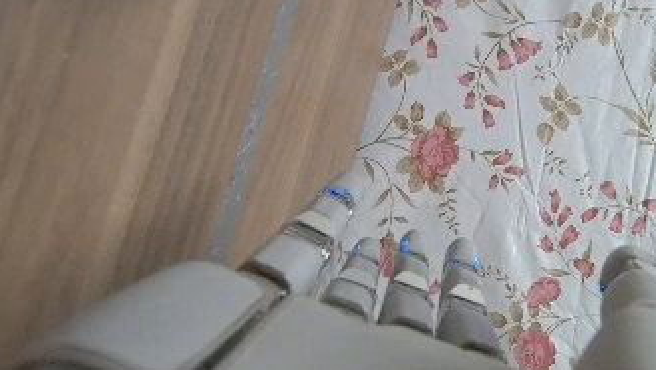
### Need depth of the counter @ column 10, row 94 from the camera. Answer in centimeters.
11.6 centimeters.

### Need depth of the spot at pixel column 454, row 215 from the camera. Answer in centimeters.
48.2 centimeters.

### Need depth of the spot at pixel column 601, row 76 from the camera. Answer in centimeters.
47.1 centimeters.

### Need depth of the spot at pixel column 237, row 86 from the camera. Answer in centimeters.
21.4 centimeters.

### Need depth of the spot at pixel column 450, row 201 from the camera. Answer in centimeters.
48.5 centimeters.

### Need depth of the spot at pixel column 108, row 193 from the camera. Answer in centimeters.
15.2 centimeters.

